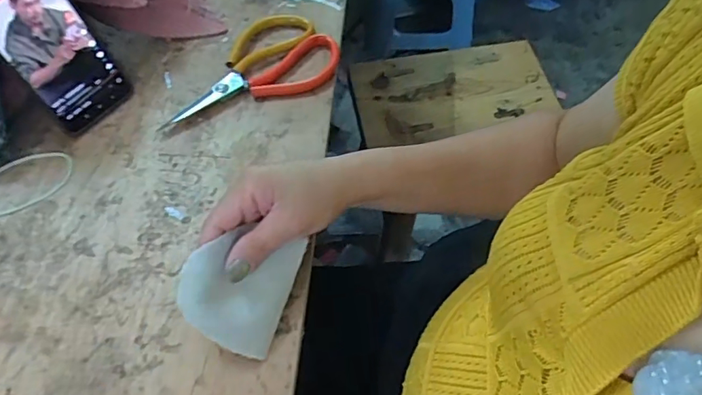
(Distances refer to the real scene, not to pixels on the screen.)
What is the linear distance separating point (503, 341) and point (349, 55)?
122.7 centimetres

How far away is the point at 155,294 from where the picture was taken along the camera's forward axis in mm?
405

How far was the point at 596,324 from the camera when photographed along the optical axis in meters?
0.238

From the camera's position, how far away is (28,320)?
39.7 cm

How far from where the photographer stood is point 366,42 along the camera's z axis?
1.438 m

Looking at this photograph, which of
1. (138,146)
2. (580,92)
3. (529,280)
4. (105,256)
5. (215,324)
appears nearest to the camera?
(529,280)

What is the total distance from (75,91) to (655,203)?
46.6cm

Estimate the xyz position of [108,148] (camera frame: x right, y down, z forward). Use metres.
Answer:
(-0.223, -0.045, 0.479)

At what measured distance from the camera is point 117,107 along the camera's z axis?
0.498m

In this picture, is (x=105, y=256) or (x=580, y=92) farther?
(x=580, y=92)

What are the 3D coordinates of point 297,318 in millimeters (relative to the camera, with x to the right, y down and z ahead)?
(-41, 92, 395)

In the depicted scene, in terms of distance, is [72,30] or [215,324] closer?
[215,324]

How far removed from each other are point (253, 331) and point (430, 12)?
1.241 m

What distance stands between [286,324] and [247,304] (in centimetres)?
4.0

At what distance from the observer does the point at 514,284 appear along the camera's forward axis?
284 millimetres

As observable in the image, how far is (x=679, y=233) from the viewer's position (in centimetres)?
22.3

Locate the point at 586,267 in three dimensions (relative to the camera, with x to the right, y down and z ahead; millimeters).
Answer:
(113, 33, 250)

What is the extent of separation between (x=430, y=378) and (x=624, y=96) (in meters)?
0.224

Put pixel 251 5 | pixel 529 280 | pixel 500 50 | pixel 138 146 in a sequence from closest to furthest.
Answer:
pixel 529 280 < pixel 138 146 < pixel 251 5 < pixel 500 50

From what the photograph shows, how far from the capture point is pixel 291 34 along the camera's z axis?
555 millimetres

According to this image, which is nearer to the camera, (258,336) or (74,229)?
(258,336)

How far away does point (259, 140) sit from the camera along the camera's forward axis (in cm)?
48.7

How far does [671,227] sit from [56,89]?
0.476 meters
